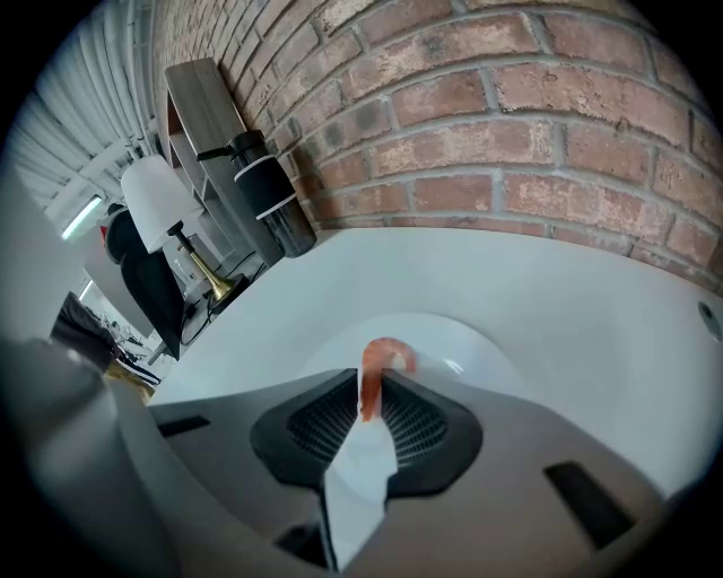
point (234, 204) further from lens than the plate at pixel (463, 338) yes
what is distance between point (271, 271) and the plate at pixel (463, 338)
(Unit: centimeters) 36.1 centimeters
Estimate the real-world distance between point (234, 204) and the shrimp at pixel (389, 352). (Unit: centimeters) 44.3 centimeters
